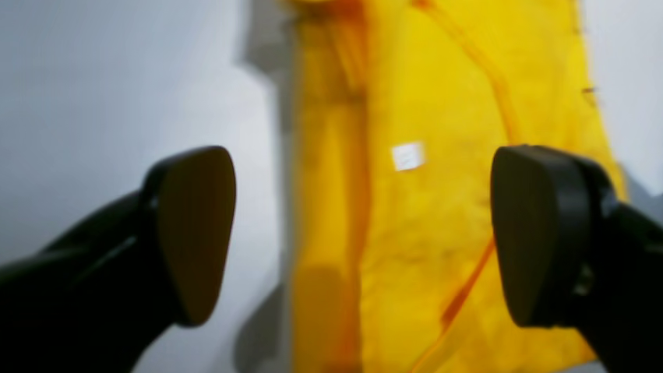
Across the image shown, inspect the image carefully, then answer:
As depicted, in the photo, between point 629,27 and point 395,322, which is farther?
point 629,27

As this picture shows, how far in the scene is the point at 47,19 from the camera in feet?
0.606

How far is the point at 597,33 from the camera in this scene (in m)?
0.272

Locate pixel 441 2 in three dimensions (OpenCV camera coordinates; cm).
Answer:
(6.2, -10.3, 23.0)

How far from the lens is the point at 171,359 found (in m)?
0.179

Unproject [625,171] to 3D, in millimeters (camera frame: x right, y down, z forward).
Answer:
(196, -10, 263)

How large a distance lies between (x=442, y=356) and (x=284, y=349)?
7.5cm

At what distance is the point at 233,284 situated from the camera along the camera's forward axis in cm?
19.0

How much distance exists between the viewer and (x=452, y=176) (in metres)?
0.217

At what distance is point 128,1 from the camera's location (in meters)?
0.194

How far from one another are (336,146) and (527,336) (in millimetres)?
143

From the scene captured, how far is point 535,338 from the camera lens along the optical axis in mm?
220

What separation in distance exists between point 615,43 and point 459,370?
244 mm

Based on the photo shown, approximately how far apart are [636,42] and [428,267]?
0.774ft

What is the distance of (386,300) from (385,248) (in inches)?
0.95

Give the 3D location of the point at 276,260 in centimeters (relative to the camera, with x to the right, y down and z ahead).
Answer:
(-2.4, 3.4, 19.7)

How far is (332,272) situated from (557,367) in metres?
0.144

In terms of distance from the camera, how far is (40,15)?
18.4cm

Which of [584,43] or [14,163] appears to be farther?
[584,43]

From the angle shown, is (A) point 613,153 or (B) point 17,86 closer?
(B) point 17,86

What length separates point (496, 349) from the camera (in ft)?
0.697
